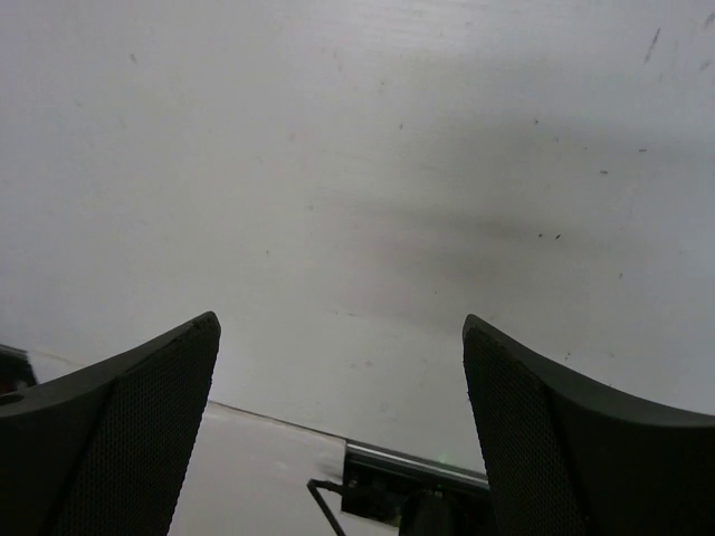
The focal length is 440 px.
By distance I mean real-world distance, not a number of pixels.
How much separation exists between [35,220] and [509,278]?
437 millimetres

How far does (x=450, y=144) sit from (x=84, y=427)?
25.4 cm

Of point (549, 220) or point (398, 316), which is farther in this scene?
point (398, 316)

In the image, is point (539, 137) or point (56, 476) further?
point (539, 137)

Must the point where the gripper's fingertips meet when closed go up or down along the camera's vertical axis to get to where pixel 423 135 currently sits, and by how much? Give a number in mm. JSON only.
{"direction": "up", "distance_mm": 106}

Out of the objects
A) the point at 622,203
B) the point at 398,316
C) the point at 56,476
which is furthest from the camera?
the point at 398,316

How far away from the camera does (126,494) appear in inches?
3.61

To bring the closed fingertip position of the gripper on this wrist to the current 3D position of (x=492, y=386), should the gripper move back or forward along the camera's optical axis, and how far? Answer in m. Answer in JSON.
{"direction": "back", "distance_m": 0.036}

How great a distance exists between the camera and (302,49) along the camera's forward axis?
0.904 ft

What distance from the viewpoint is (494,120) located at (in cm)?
26.4

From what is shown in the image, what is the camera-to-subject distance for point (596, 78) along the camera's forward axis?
24.0 centimetres

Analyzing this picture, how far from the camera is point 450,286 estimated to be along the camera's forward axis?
12.94 inches

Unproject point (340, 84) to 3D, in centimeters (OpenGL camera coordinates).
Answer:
(-1.1, 12.2, -27.9)

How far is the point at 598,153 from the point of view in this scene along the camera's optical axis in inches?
10.14

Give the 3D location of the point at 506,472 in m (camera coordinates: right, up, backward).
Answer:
(0.035, -0.047, -0.103)

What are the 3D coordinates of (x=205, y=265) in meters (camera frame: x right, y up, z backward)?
(-0.135, 0.008, -0.386)

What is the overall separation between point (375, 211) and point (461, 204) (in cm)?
6.1

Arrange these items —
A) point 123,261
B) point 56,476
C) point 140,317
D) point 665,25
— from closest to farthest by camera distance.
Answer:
point 56,476, point 665,25, point 123,261, point 140,317

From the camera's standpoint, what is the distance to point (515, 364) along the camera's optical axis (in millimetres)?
99

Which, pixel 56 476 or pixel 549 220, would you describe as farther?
pixel 549 220

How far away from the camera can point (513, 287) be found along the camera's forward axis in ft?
1.031

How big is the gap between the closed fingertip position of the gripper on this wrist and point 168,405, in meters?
0.060

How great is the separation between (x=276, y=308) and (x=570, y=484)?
0.333m

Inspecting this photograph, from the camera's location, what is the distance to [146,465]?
100 millimetres

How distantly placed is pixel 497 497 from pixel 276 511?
0.520 m

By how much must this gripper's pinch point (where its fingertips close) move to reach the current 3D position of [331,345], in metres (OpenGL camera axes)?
(-0.017, -0.047, -0.241)

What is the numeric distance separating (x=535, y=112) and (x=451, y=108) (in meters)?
0.049
